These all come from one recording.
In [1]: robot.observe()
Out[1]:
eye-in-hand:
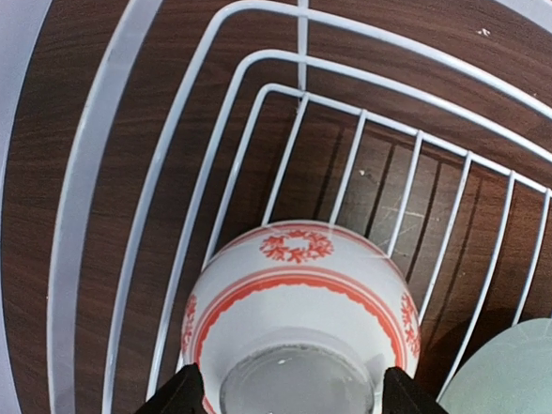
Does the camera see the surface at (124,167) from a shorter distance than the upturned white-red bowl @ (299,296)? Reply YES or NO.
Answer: NO
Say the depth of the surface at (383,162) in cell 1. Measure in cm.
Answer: around 16.9 centimetres
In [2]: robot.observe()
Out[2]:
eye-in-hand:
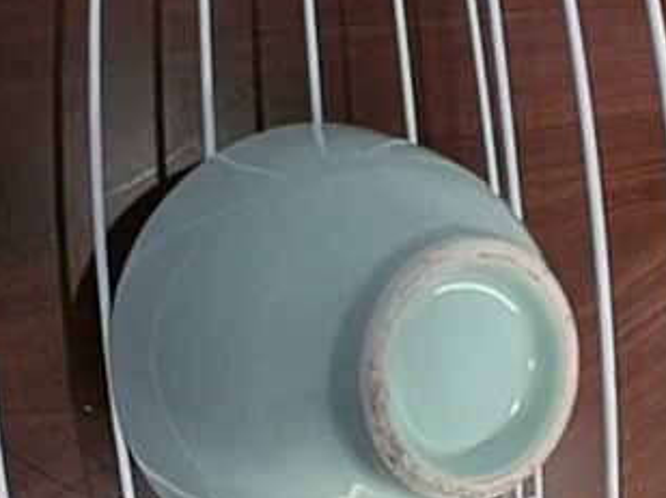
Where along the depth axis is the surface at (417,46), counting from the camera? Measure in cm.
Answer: around 24.2 centimetres
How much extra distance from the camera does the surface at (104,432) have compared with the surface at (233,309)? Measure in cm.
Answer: around 4.9 centimetres
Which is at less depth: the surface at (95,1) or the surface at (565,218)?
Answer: the surface at (95,1)
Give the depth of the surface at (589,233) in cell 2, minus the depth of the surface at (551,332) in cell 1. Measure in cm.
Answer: 15.0 centimetres
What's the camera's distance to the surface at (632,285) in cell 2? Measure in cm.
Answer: around 28.6 centimetres
